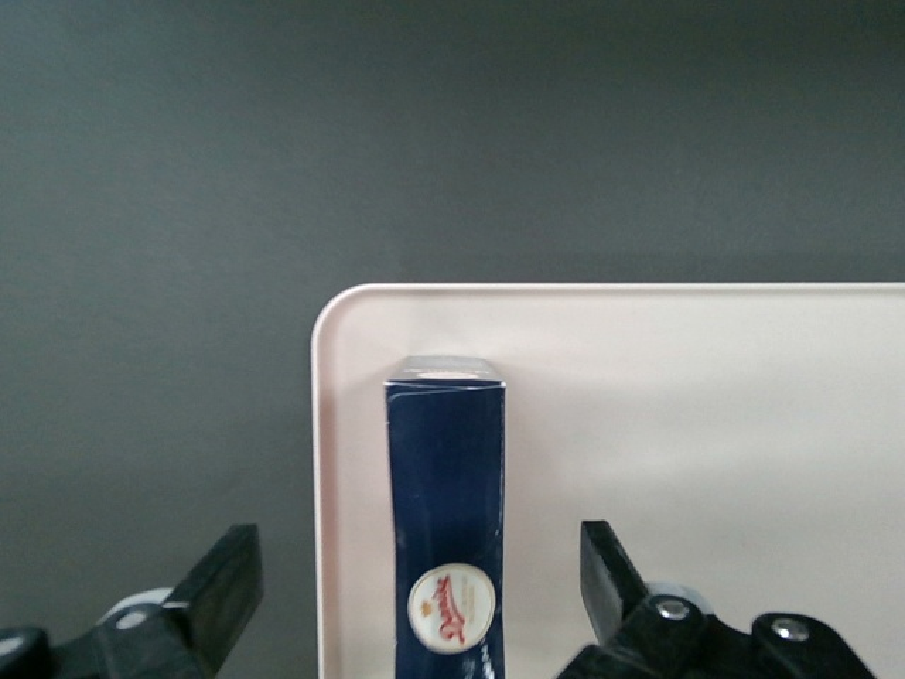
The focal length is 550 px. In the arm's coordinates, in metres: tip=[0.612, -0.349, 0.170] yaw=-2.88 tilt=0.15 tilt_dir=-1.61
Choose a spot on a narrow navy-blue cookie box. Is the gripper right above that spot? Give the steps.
Narrow navy-blue cookie box: at (444, 399)
Going straight down, the gripper lands at: (418, 487)
Error right in the image ≈ 0.010 m
Error up in the image ≈ 0.033 m
Image right, in the arm's axes = (cos(yaw), sin(yaw)) = (cos(-2.88), sin(-2.88)) = (-0.966, -0.259)
Image up, in the arm's axes = (-sin(yaw), cos(yaw)) = (0.259, -0.966)
Move = error right × image right + error up × image up = 0.010 × (-0.966, -0.259) + 0.033 × (0.259, -0.966) = (-0.001, -0.034) m
New position = tip + move = (0.612, -0.349) + (-0.001, -0.034) = (0.611, -0.383) m
Distance to move = √((-0.001)² + (-0.034)²) = 0.034 m
Lined up (within 0.02 m)? 0.034 ≥ 0.02, so no
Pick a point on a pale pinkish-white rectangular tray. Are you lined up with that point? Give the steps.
Pale pinkish-white rectangular tray: at (724, 420)
Going straight down, the gripper lands at: (418, 487)
Error right in the image ≈ 0.182 m
Error up in the image ≈ 0.001 m
Image right, in the arm's axes = (cos(yaw), sin(yaw)) = (cos(-2.88), sin(-2.88)) = (-0.966, -0.259)
Image up, in the arm's axes = (-sin(yaw), cos(yaw)) = (0.259, -0.966)
Move = error right × image right + error up × image up = 0.182 × (-0.966, -0.259) + 0.001 × (0.259, -0.966) = (-0.176, -0.048) m
New position = tip + move = (0.612, -0.349) + (-0.176, -0.048) = (0.436, -0.397) m
Distance to move = √((-0.176)² + (-0.048)²) = 0.182 m
Lined up (within 0.02 m)? 0.182 ≥ 0.02, so no
